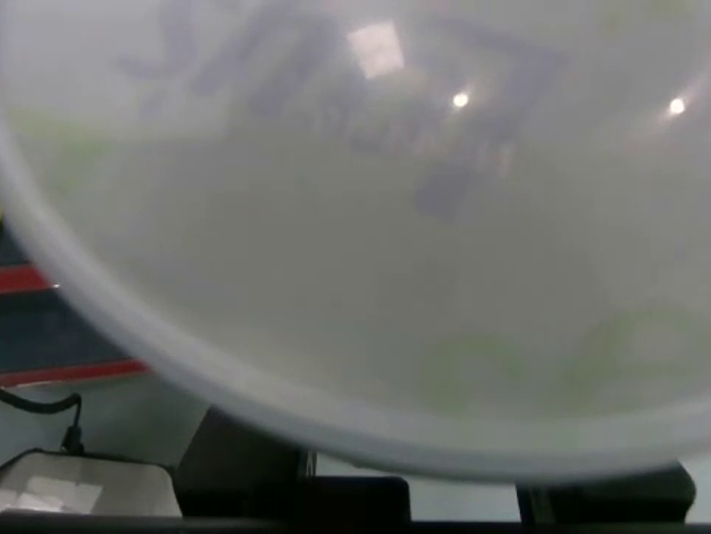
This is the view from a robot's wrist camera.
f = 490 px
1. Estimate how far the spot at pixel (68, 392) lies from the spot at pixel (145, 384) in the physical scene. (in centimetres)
16.3
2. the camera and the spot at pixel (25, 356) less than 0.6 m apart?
no
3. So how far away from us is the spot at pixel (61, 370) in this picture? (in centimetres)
102.1
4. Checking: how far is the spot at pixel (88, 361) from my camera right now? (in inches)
40.5
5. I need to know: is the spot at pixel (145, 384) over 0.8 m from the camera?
yes
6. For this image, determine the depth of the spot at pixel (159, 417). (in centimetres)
110.8
